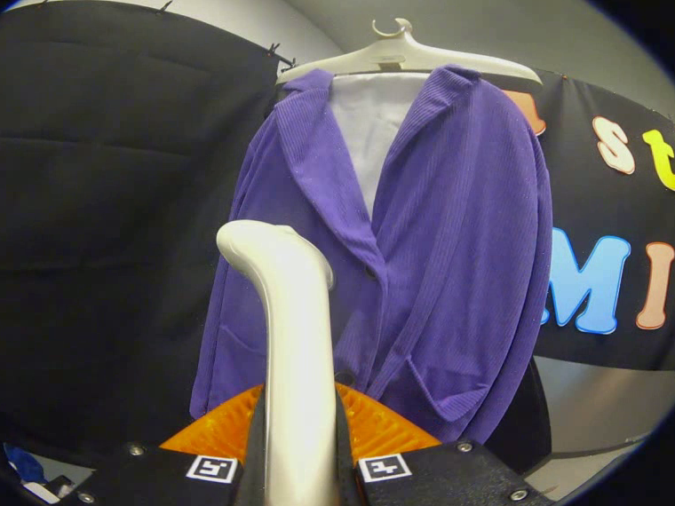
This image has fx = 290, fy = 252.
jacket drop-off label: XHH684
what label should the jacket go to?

XHH684

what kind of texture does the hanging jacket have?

ribbed, like corduroy

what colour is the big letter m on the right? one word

blue

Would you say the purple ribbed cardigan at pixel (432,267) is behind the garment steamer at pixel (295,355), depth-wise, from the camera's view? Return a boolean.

True

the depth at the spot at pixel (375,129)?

Its depth is about 29.6 cm.

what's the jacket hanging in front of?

a black fabric backdrop

